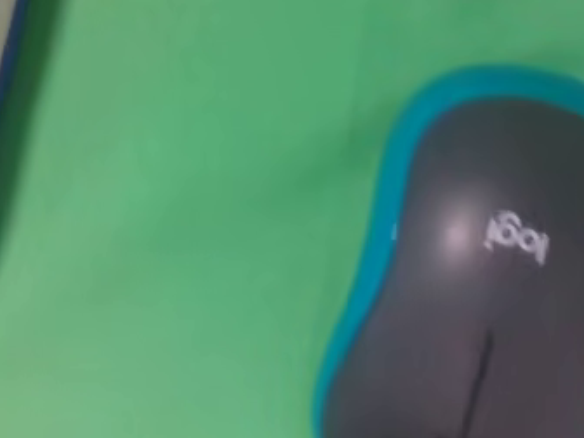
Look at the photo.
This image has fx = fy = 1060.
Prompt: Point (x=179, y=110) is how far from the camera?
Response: 231 mm

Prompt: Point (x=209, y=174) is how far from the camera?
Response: 231 mm

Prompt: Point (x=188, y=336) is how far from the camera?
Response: 233 mm

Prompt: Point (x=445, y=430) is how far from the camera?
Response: 198 mm

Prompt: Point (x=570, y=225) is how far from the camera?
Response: 188 mm

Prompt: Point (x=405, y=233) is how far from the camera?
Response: 197 mm

